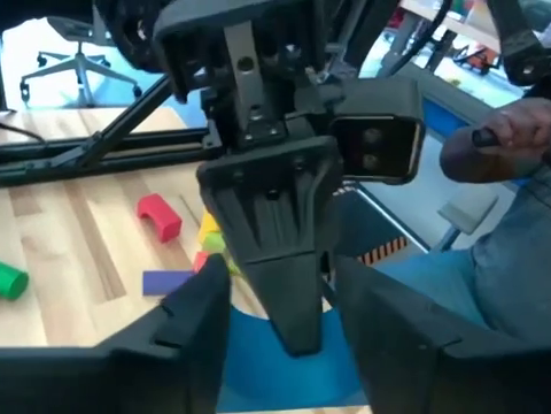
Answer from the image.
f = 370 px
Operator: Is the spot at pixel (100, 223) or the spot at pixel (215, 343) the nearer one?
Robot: The spot at pixel (215, 343).
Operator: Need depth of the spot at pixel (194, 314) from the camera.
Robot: 0.069m.
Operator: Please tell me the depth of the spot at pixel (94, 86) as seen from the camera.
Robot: 2.142m.
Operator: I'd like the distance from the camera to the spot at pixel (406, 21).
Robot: 2.163m.
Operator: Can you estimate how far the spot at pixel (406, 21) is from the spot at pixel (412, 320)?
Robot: 2.458m.
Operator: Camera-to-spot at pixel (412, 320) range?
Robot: 0.069m.
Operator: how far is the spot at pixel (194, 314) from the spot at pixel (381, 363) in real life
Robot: 0.041m.
